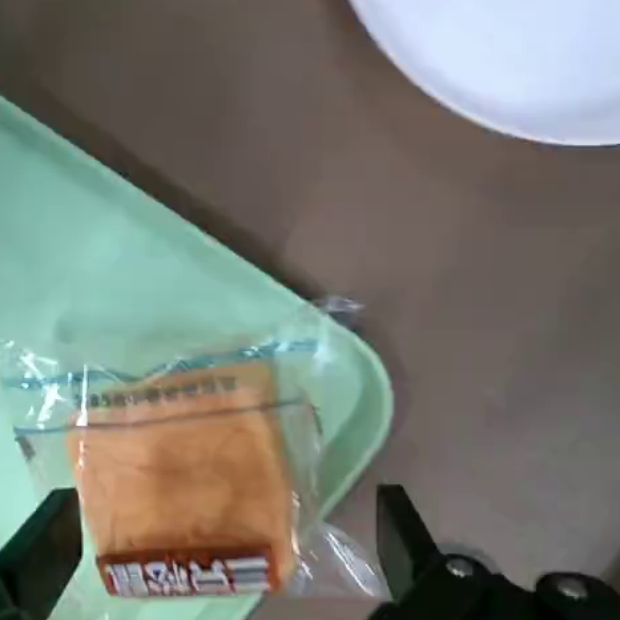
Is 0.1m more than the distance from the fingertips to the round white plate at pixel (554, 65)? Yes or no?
no

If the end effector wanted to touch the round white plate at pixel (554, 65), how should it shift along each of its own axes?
right 0.113m; up 0.138m; forward 0.043m

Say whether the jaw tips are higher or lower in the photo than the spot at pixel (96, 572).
higher

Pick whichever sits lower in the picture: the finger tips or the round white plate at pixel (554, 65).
the finger tips

